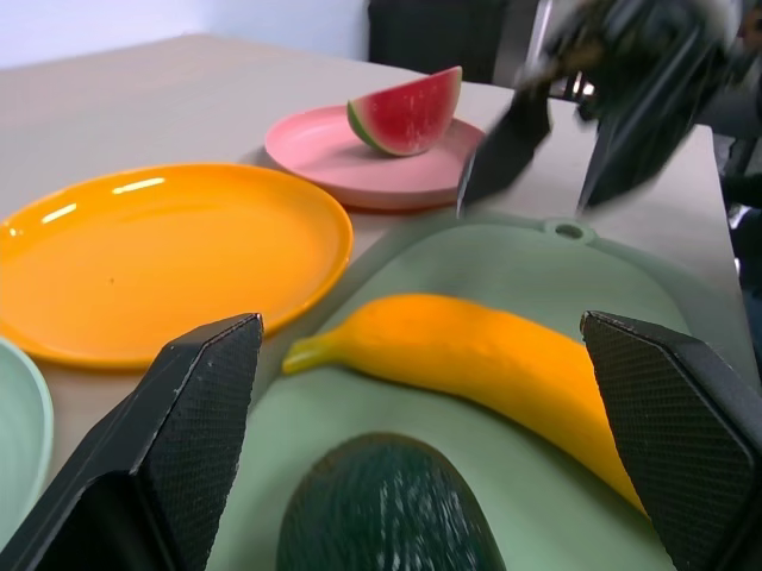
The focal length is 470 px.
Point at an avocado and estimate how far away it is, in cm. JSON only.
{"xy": [385, 504], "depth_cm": 10.6}
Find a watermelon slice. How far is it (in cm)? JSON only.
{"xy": [400, 119], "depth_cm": 36.3}
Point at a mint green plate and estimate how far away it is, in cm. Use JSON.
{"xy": [25, 397], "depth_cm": 16.1}
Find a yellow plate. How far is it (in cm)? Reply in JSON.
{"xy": [125, 261], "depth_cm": 26.0}
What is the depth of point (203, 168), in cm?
32.2
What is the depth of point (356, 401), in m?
0.187
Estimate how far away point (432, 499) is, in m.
0.111
